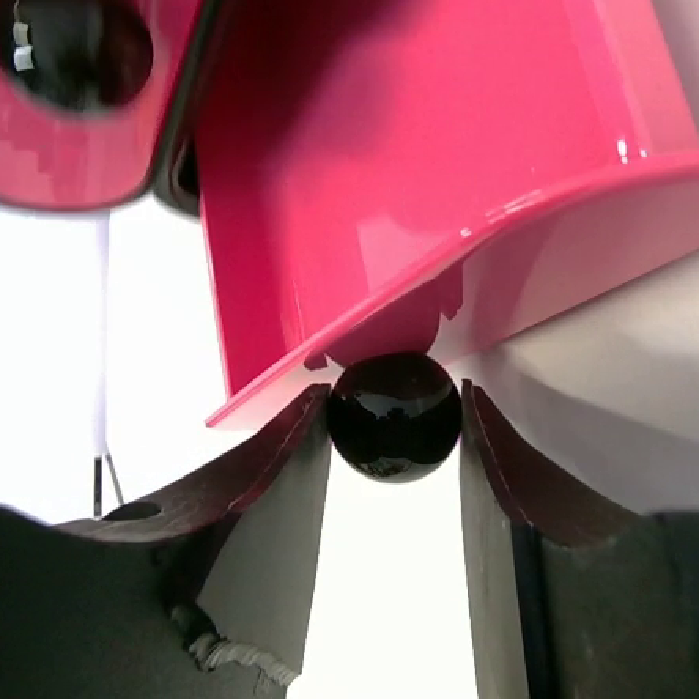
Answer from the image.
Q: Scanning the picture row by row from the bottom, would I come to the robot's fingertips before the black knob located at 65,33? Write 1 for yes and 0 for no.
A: 1
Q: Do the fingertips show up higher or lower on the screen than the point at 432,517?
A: higher
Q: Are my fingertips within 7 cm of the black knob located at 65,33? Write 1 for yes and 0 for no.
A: 0
